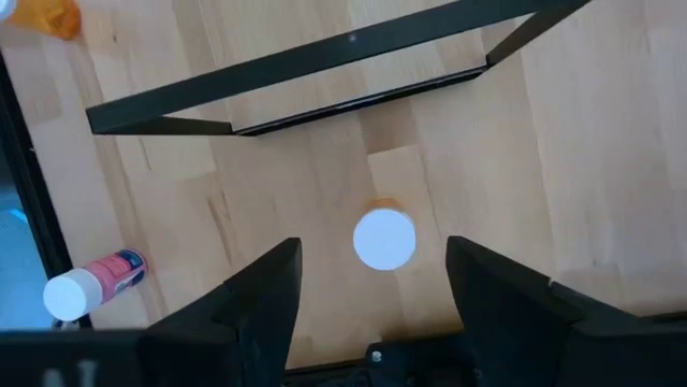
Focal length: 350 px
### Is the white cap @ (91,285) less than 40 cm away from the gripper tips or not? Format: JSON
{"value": true}

